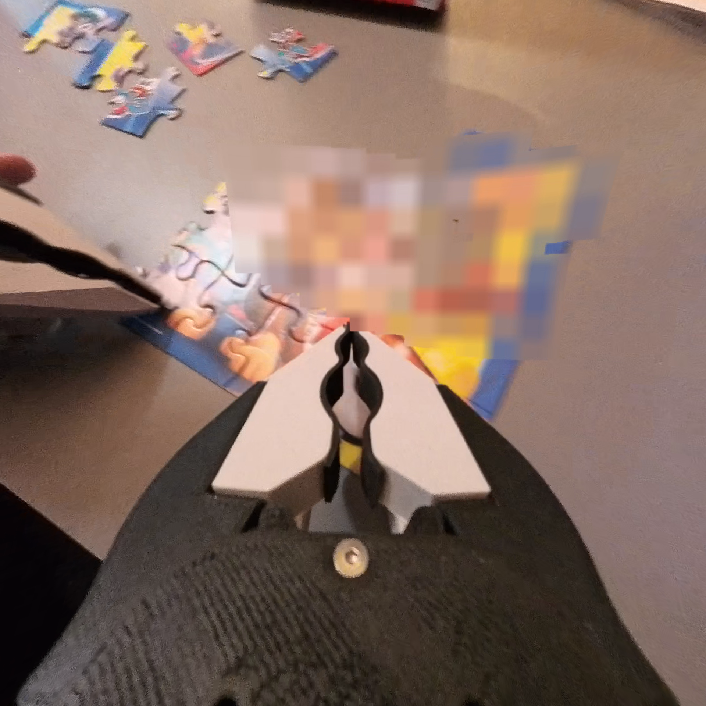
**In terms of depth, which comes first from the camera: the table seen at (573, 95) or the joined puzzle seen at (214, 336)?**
joined puzzle

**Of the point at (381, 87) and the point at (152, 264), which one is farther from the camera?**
point at (381, 87)

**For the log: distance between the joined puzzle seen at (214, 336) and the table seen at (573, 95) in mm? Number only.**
294

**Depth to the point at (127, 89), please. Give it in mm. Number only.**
243

